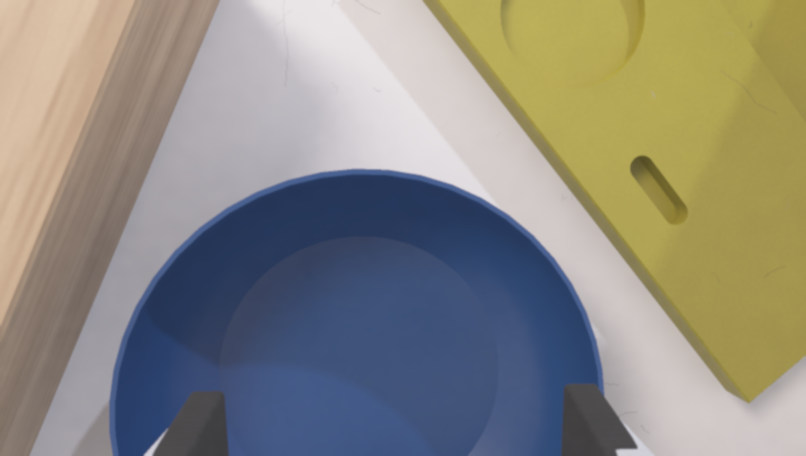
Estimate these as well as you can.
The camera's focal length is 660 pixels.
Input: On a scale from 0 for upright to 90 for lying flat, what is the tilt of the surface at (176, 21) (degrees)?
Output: Approximately 0 deg.
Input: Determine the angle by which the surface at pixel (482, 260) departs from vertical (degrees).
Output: Approximately 45 deg.
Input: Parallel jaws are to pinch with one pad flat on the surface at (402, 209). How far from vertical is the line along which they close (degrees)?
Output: Approximately 46 deg.
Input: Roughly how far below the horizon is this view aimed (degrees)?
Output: Approximately 83 deg.
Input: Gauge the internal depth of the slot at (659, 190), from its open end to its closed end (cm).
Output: Approximately 0.7 cm.
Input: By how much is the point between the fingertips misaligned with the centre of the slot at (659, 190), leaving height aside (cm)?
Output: Approximately 8.2 cm.
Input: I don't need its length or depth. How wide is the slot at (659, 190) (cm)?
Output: Approximately 0.6 cm.
